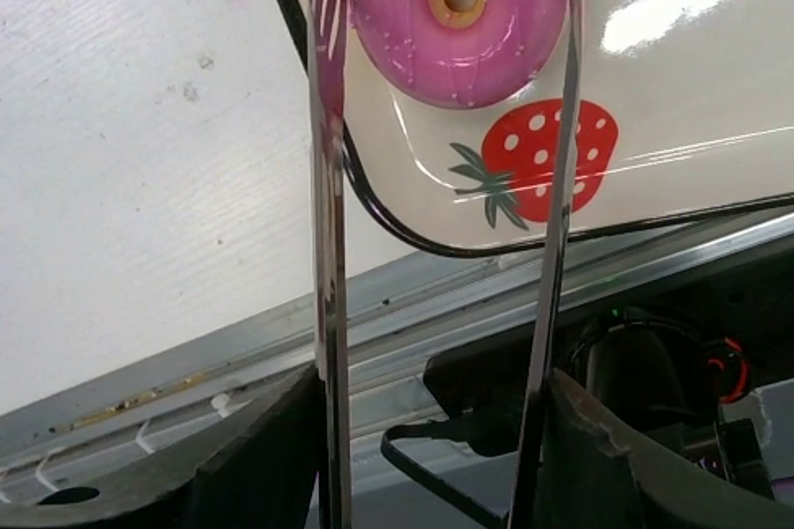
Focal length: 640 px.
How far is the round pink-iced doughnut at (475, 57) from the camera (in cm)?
18.8
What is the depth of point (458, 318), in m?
0.31
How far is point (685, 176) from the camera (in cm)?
23.8
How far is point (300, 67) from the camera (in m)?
0.24
